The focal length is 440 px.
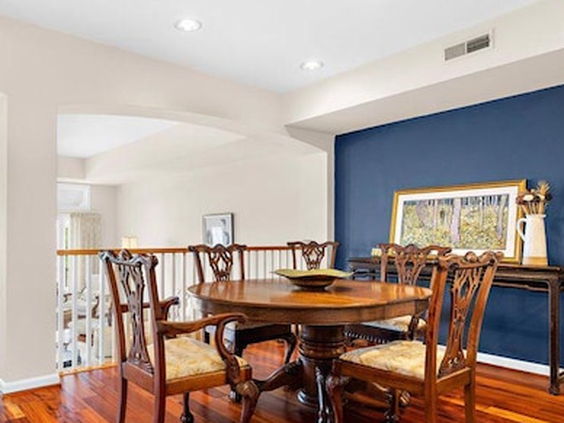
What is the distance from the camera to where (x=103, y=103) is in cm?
343

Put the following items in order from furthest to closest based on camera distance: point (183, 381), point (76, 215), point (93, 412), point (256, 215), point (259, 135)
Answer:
point (76, 215), point (256, 215), point (259, 135), point (93, 412), point (183, 381)

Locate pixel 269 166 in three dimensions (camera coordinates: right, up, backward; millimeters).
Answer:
(-201, 583, -5952)

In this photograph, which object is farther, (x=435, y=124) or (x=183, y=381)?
(x=435, y=124)

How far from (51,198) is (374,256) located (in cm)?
309

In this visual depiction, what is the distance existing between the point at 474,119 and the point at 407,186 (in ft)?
2.73

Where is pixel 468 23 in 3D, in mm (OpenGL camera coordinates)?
(1288, 1322, -3525)

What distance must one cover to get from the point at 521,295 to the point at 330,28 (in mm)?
2717

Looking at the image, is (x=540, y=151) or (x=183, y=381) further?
(x=540, y=151)

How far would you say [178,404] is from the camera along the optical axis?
9.14ft

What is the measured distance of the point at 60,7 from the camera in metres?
2.87

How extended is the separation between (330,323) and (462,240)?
2605 mm

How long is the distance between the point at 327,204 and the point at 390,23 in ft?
7.17

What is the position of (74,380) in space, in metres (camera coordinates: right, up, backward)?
(-1.58, -1.29, -3.10)

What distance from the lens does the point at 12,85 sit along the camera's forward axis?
291 cm

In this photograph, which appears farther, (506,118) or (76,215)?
(76,215)

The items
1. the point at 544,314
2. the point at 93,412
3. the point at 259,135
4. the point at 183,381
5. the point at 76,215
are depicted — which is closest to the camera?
the point at 183,381

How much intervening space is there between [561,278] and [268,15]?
2.79 metres

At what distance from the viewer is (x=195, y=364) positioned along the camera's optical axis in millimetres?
2066

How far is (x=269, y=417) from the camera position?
2.63 m

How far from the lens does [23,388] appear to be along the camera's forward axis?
279 centimetres

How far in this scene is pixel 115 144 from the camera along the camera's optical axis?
276 inches

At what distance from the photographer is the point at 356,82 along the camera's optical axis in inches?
167
